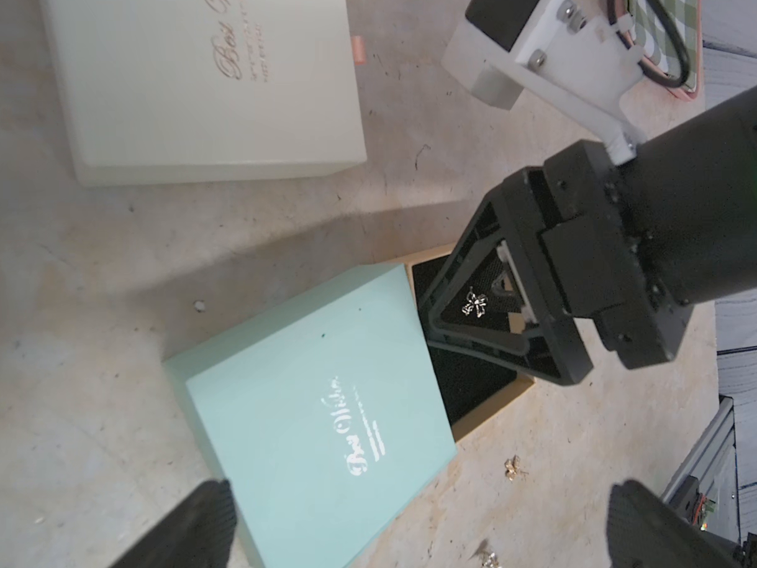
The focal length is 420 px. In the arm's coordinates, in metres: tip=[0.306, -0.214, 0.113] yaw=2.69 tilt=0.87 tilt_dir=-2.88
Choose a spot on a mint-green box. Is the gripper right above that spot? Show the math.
Mint-green box: pixel (315, 398)
Going straight down, the gripper lands at: (285, 423)
Error right in the image ~ 0.011 m
Error up in the image ~ 0.005 m
Image right, in the arm's axes = (cos(yaw), sin(yaw)) = (cos(2.69), sin(2.69)) = (-0.900, 0.436)
Image up, in the arm's axes = (-sin(yaw), cos(yaw)) = (-0.436, -0.900)
Move = error right * image right + error up * image up = 0.011 * (-0.900, 0.436) + 0.005 * (-0.436, -0.900) = (-0.012, 0.000) m
Target = tip + move = (0.306, -0.214) + (-0.012, 0.000) = (0.294, -0.214) m
Distance to move = sqrt((-0.012)**2 + 0.000**2) = 0.012 m
Lined up (within 0.02 m)? 0.012 < 0.02, so yes
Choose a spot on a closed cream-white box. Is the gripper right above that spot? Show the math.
Closed cream-white box: pixel (184, 25)
Going straight down, the gripper lands at: (285, 423)
Error right in the image ~ -0.034 m
Error up in the image ~ 0.117 m
Image right, in the arm's axes = (cos(yaw), sin(yaw)) = (cos(2.69), sin(2.69)) = (-0.900, 0.436)
Image up, in the arm's axes = (-sin(yaw), cos(yaw)) = (-0.436, -0.900)
Move = error right * image right + error up * image up = -0.034 * (-0.900, 0.436) + 0.117 * (-0.436, -0.900) = (-0.020, -0.120) m
Target = tip + move = (0.306, -0.214) + (-0.020, -0.120) = (0.286, -0.334) m
Distance to move = sqrt((-0.020)**2 + (-0.120)**2) = 0.122 m
Lined up (within 0.02 m)? 0.122 >= 0.02, so no
